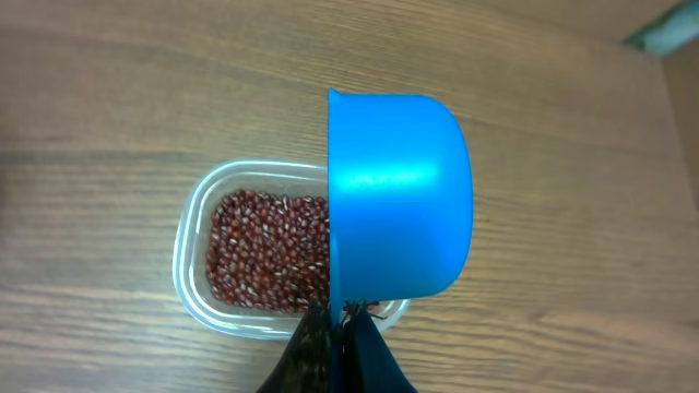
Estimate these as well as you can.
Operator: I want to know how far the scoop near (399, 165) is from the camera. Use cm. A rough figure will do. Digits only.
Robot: 11
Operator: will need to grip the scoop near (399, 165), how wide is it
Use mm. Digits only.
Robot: 45
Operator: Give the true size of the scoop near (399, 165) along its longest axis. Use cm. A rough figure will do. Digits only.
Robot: 7
